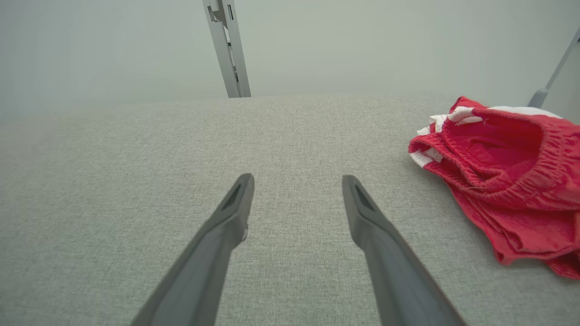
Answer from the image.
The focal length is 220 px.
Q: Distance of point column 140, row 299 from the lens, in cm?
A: 15.4 centimetres
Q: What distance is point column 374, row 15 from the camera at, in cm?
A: 57.5 centimetres
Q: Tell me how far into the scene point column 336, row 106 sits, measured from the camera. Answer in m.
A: 0.357 metres
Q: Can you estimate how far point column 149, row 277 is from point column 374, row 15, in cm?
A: 70.2 centimetres
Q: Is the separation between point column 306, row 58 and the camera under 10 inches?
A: no
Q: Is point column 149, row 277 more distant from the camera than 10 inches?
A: no
